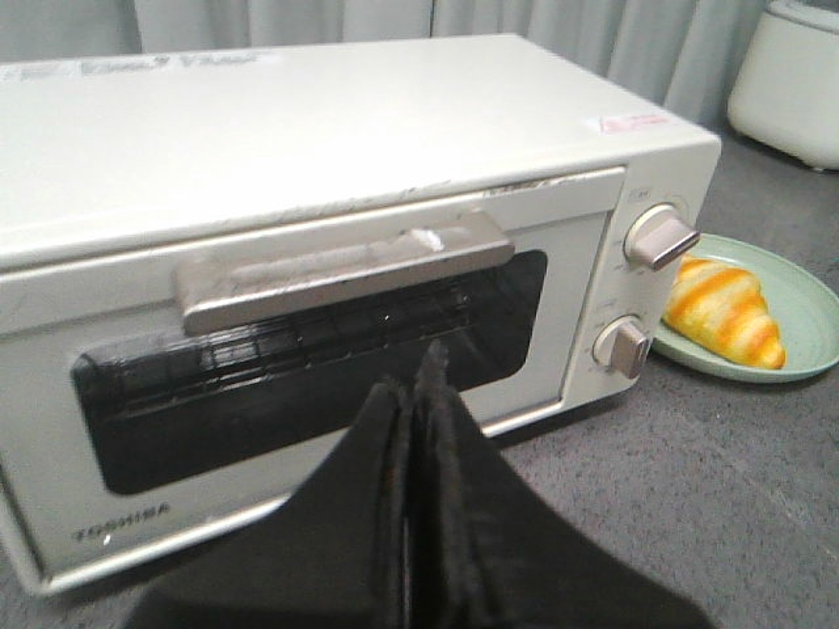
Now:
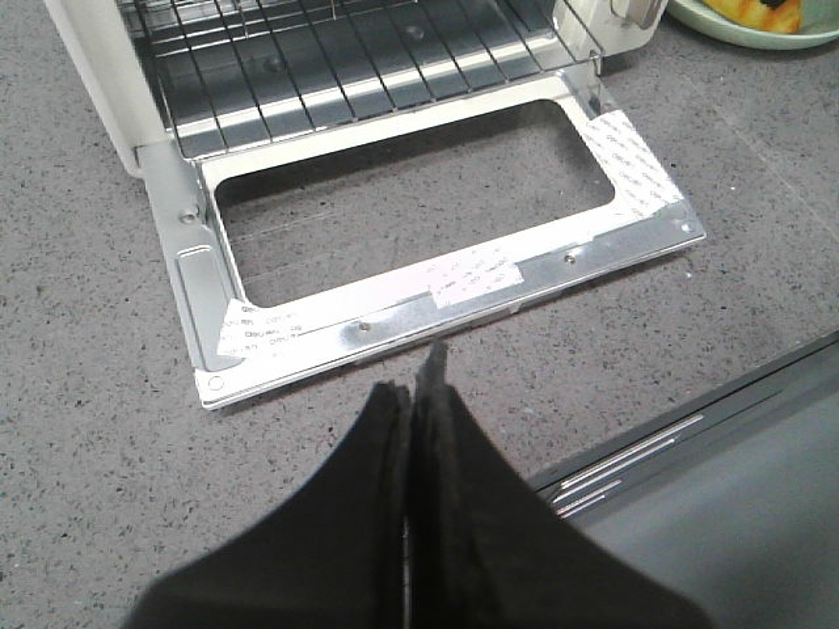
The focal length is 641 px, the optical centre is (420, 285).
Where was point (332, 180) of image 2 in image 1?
hidden
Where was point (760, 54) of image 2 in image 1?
[752, 387]
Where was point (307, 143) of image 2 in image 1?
hidden
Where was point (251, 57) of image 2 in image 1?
[208, 416]
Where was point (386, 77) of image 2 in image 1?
hidden
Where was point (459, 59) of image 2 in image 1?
hidden
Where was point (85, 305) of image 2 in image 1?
out of view
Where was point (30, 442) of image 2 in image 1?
out of view
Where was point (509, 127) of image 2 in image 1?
hidden
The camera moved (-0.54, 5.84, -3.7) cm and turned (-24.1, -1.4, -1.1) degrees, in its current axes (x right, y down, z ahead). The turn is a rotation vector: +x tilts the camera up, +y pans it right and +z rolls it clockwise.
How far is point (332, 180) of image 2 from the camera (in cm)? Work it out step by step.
Same point in image 1: hidden, so can't triangulate
Depth by eye ≈ 41.4 cm
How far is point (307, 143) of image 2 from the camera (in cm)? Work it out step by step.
Same point in image 1: hidden, so can't triangulate
Depth by eye ≈ 37.8 cm
